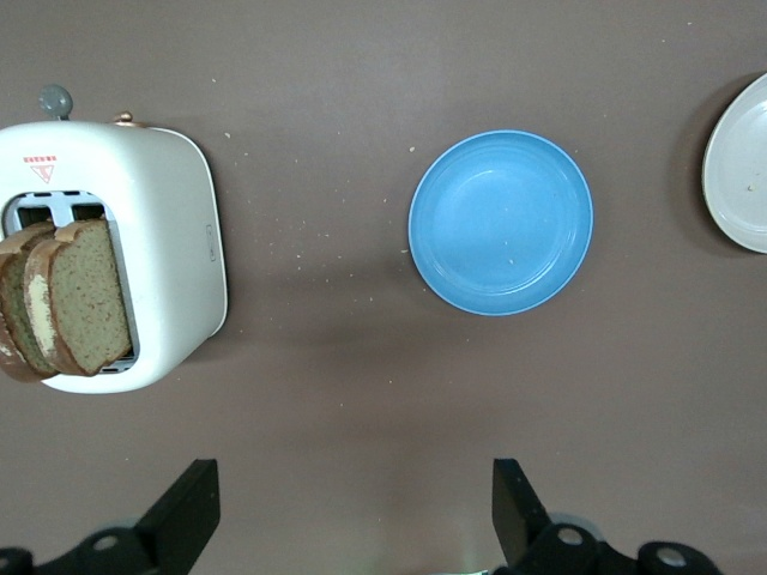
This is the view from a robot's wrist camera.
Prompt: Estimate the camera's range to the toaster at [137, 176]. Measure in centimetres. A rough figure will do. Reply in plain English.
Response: The toaster at [137, 176] is at a depth of 36 cm.

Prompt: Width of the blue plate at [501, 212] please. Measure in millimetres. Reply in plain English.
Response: The blue plate at [501, 212] measures 198 mm across.

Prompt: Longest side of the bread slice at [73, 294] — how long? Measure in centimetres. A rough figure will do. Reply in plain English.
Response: Tip to tip, the bread slice at [73, 294] measures about 11 cm.

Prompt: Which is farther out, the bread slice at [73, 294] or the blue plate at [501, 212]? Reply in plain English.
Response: Seen from the camera, of the bread slice at [73, 294] and the blue plate at [501, 212] the further one is the blue plate.

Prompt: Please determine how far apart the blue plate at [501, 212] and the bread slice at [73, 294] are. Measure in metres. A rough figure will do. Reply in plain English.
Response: The actual distance between the blue plate at [501, 212] and the bread slice at [73, 294] is close to 0.40 m.

